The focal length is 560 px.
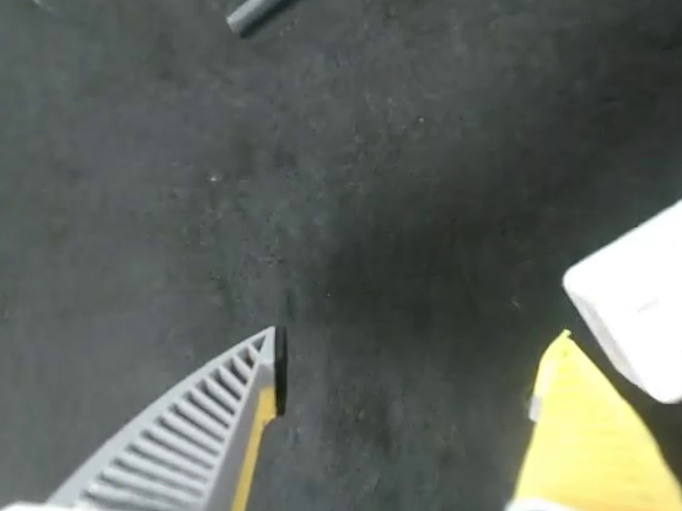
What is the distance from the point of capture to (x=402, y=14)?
13.1 cm

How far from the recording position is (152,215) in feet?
0.463

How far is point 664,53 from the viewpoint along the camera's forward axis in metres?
0.127

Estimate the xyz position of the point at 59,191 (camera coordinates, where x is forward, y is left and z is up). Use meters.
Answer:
(0.143, 0.074, 0.017)

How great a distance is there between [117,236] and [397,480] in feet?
0.313

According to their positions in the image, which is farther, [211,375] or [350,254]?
[350,254]

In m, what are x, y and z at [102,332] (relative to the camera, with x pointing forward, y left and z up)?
(0.146, 0.063, -0.020)

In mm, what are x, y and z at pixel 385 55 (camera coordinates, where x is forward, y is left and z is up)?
(133, -10, 47)

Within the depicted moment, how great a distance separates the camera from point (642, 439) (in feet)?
0.264

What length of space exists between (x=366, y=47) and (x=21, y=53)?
0.291ft

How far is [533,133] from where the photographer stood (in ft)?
0.431

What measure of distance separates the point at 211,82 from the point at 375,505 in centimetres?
11.4

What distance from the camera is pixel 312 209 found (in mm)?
137

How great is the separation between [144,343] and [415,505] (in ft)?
0.267

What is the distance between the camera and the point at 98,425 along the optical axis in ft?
0.489

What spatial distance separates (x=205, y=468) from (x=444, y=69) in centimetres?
10.0

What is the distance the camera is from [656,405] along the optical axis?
0.135 metres

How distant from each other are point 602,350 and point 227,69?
4.39 inches

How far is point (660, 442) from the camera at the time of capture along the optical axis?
0.136 m

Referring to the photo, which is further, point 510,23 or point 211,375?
point 510,23

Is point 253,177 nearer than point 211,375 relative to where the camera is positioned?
No
